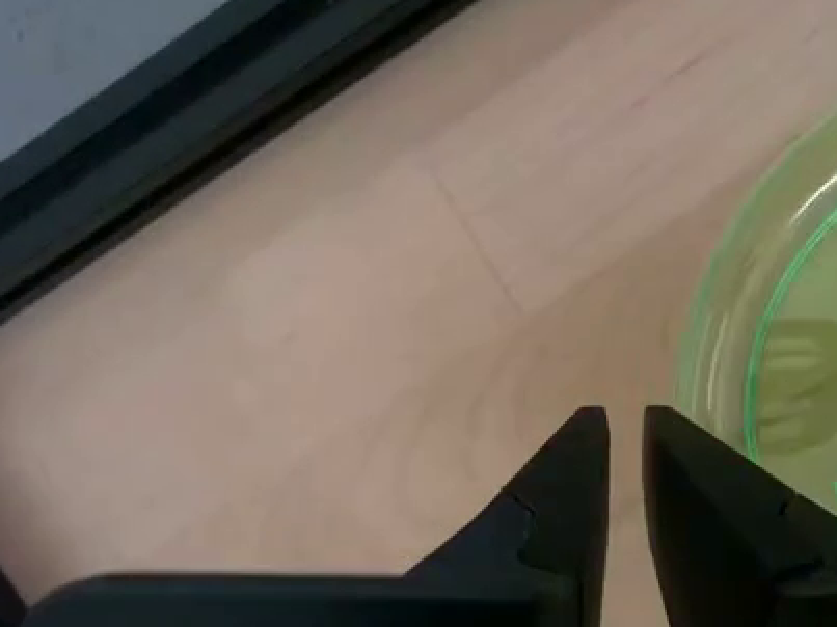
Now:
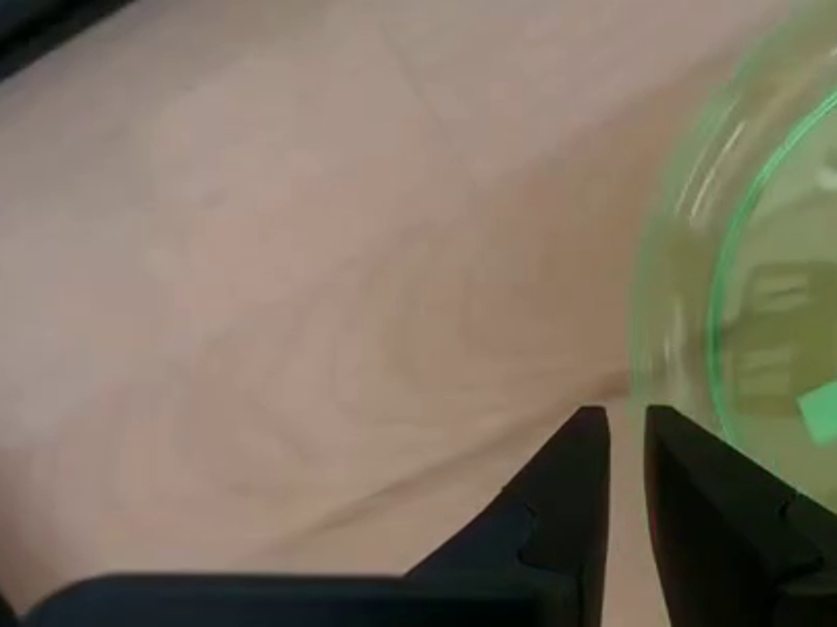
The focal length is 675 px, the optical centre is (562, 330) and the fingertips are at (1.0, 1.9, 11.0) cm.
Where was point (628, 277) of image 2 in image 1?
[666, 382]
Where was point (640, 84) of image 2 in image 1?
[670, 208]
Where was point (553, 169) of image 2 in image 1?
[593, 292]
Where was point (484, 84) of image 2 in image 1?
[529, 221]
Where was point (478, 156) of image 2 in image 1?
[524, 286]
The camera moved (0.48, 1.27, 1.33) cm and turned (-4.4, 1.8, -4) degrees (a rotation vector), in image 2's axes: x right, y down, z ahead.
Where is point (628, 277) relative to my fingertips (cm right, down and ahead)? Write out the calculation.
In image 1: (666, 382)
Lens distortion: small
Corrected for the turn = (666, 382) rotated by (4.4, -1.8, 4) degrees = (642, 336)
Disparity in y = 336 - 277 = 59 px
Pixels from centre = 336 - 330 = 6 px
Depth = (focal length * move down - pixels from centre * move ahead) / disparity = (675 * 1.27 - 6 * 1.33) / 59 = (857.25 - 7.98) / 59 = 849.27 / 59 = 14.4 cm
Right of the camera = (x - centre x) * depth / focal length = (628 - 562) * 14.4 / 675 = 1.4 cm
Down from the camera = (y - centre y) * depth / focal length = (277 - 330) * 14.4 / 675 = -1.1 cm
From the fingertips = (right, down, depth) - fingertips = (1.4, -1.1, 14.4) - (1.0, 1.9, 11.0) = (0.4, -3.0, 3.4) cm
Would closing now pinch that exact spot? no
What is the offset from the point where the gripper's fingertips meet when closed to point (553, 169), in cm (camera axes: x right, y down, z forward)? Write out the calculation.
In image 1: (593, 292)
Lens distortion: small
Corrected for the turn = (593, 292) rotated by (4.4, -1.8, 4) degrees = (576, 241)
Disparity in y = 241 - 169 = 72 px
Pixels from centre = 241 - 330 = -89 px
Depth = (focal length * move down - pixels from centre * move ahead) / disparity = (675 * 1.27 - (-89) * 1.33) / 72 = (857.25 - (-118.37)) / 72 = 975.62 / 72 = 13.6 cm
Right of the camera = (x - centre x) * depth / focal length = (553 - 562) * 13.6 / 675 = -0.2 cm
Down from the camera = (y - centre y) * depth / focal length = (169 - 330) * 13.6 / 675 = -3.2 cm
From the fingertips = (right, down, depth) - fingertips = (-0.2, -3.2, 13.6) - (1.0, 1.9, 11.0) = (-1.2, -5.1, 2.6) cm
Would closing now pinch that exact spot? no
